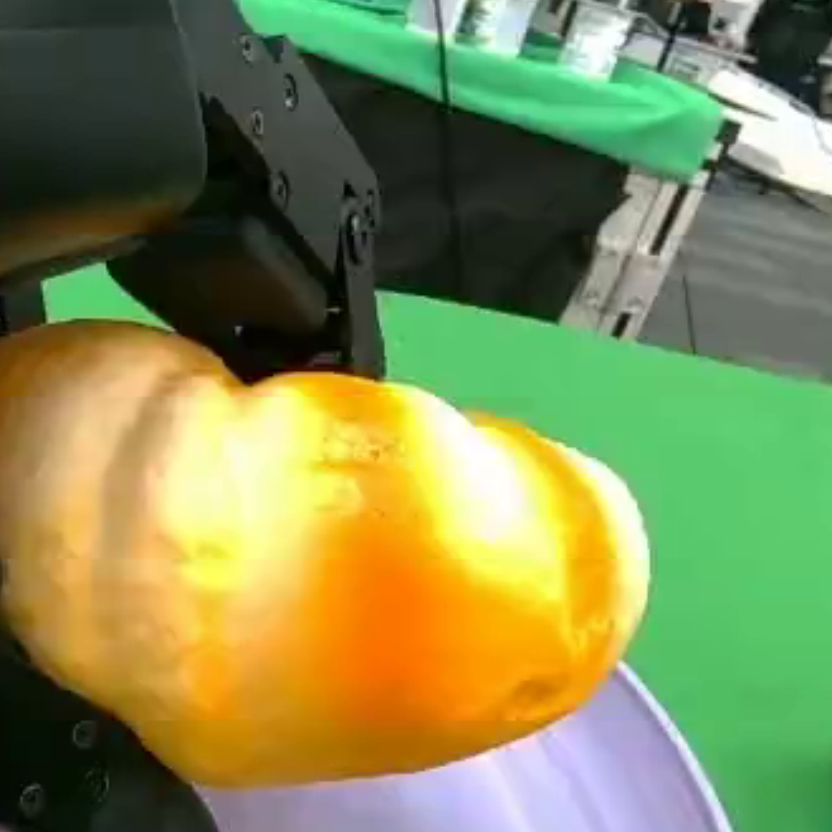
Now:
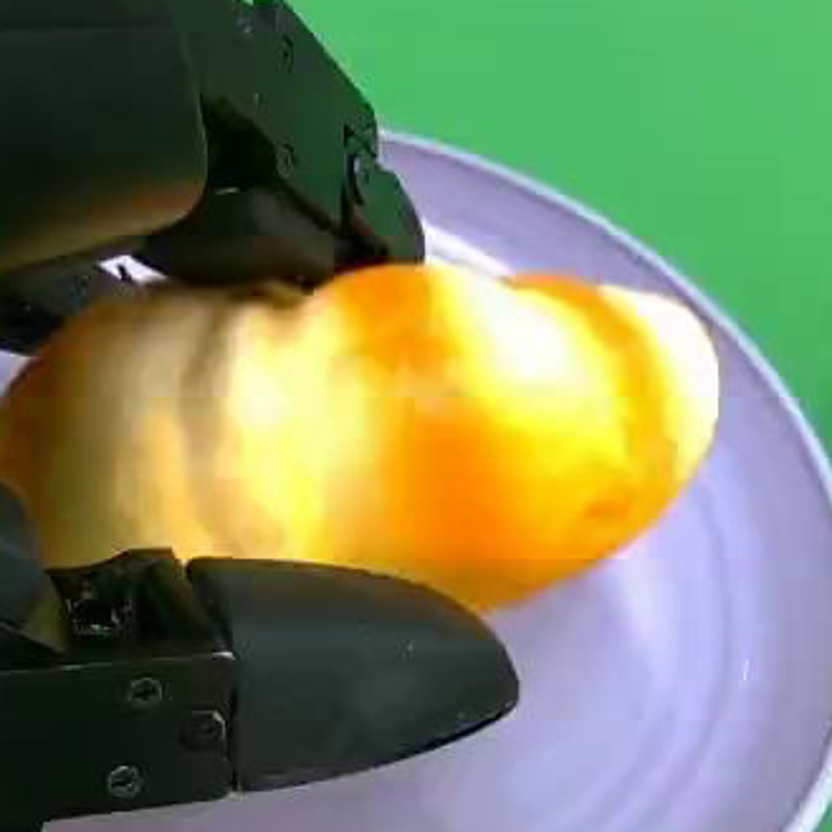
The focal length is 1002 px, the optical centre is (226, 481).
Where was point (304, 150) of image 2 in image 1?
moved
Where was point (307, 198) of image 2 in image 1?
moved
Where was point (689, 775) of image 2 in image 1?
out of view
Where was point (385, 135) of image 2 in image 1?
hidden
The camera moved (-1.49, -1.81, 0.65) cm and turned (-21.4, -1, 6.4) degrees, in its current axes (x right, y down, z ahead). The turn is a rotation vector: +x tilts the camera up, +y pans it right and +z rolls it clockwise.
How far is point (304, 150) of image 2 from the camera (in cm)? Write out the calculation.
Same point in image 1: it moved, so can't triangulate
Depth ≈ 12.5 cm
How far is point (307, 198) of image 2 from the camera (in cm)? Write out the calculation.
Same point in image 1: it moved, so can't triangulate
Depth ≈ 12.4 cm
